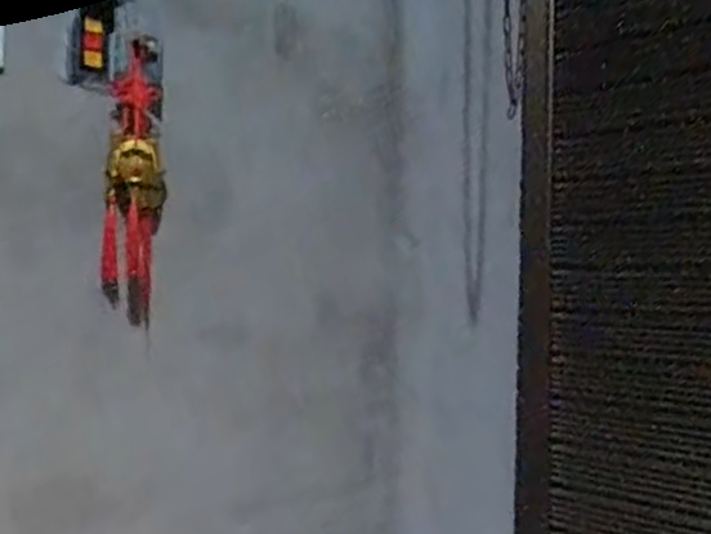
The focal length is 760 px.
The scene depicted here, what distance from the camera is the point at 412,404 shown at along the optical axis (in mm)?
1336

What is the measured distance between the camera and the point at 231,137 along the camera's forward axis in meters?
1.115

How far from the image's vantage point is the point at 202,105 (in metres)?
1.095

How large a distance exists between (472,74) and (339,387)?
0.664m

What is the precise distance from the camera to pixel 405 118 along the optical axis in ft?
4.771

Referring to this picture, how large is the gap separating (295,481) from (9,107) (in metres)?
0.682

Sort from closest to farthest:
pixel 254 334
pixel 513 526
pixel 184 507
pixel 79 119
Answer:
1. pixel 79 119
2. pixel 184 507
3. pixel 254 334
4. pixel 513 526

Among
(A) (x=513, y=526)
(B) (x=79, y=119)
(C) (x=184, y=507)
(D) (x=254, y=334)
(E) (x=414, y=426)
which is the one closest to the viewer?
(B) (x=79, y=119)

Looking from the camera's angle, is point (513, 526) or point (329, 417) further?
point (513, 526)

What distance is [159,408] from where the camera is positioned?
1.003 metres

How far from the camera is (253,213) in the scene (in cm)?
114.9

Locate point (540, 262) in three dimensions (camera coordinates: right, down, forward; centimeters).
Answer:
(37.2, -0.9, 152.7)

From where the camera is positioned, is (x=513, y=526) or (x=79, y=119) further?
(x=513, y=526)

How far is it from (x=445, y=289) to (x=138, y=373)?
71.4 centimetres

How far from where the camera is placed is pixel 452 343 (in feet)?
4.973

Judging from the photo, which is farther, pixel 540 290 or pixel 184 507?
pixel 540 290

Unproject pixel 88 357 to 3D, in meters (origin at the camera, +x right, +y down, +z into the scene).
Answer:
(-0.327, 0.111, 0.927)

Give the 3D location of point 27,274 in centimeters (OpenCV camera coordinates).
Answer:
(-37.4, 0.8, 86.6)

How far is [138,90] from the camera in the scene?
940 millimetres

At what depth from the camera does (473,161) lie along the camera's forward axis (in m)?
1.477

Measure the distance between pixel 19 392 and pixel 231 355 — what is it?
0.337m

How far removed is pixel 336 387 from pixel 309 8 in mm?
589

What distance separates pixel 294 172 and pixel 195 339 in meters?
0.295
